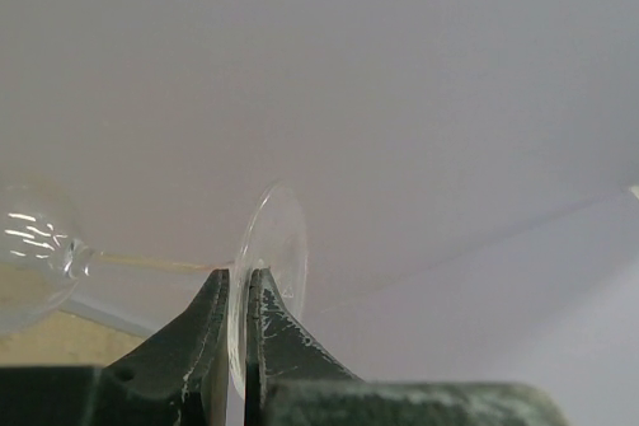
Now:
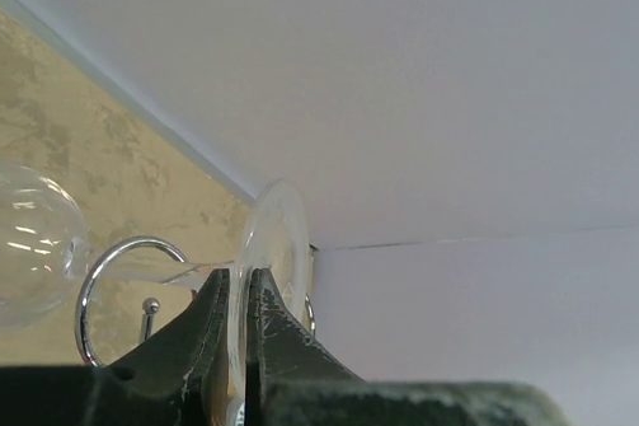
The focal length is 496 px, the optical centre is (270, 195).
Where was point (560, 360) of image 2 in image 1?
hidden
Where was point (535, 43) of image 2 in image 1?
[302, 133]
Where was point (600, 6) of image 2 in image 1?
[333, 97]
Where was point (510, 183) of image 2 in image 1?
[350, 244]
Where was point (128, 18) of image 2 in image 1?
out of view
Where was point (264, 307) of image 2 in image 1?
on the gripper
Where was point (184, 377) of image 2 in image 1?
on the gripper
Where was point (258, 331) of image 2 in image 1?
on the gripper
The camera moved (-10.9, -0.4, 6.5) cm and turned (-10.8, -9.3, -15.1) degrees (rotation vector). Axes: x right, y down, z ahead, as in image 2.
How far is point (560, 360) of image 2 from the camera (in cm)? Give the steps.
Match in image 1: hidden, so can't triangulate
Depth ≈ 84.6 cm
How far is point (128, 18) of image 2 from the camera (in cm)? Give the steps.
Match in image 1: out of view, so can't triangulate
Depth ≈ 54.5 cm
